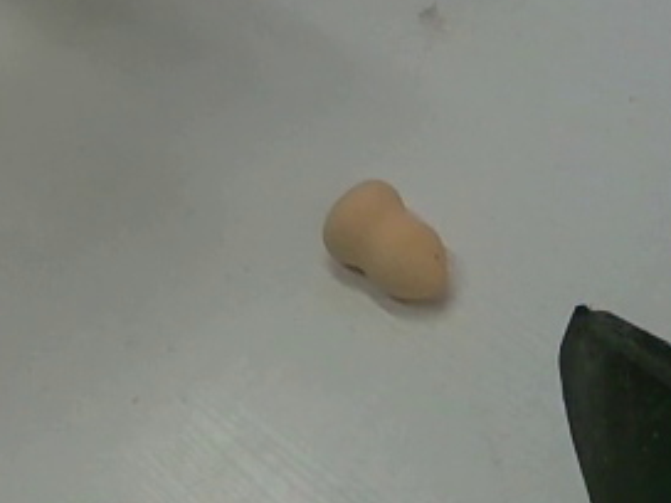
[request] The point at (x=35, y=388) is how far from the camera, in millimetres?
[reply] 400 millimetres
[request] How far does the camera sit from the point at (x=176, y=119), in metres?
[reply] 0.470 metres
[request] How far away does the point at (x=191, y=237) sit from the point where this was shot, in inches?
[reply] 17.1 inches
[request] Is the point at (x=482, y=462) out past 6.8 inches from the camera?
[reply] yes
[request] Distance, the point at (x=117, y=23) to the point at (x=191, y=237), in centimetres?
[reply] 14.5 centimetres
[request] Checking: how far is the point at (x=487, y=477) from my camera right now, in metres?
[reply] 0.374 metres
